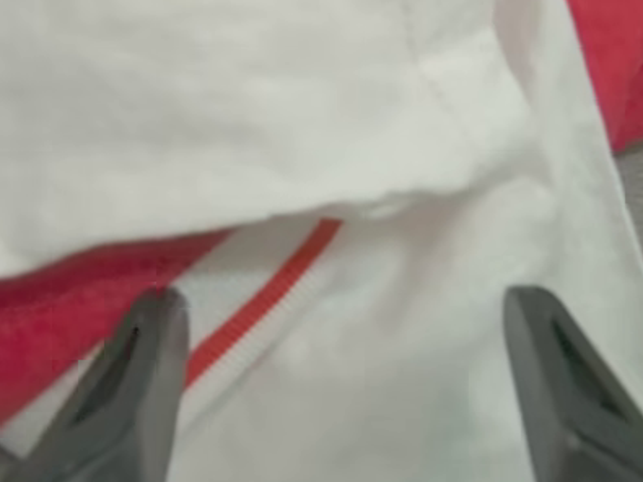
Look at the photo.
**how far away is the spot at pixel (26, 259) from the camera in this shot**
roughly 3.8 inches

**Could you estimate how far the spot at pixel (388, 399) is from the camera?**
roughly 4.6 inches

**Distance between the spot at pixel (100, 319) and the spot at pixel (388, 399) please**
roughly 1.6 inches

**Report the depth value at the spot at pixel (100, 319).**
roughly 4.2 inches

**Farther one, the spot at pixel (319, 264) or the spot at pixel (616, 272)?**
the spot at pixel (616, 272)

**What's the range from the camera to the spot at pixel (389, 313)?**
roughly 4.6 inches

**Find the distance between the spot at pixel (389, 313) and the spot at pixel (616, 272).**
roughly 1.9 inches

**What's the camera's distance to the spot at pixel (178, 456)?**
roughly 4.5 inches

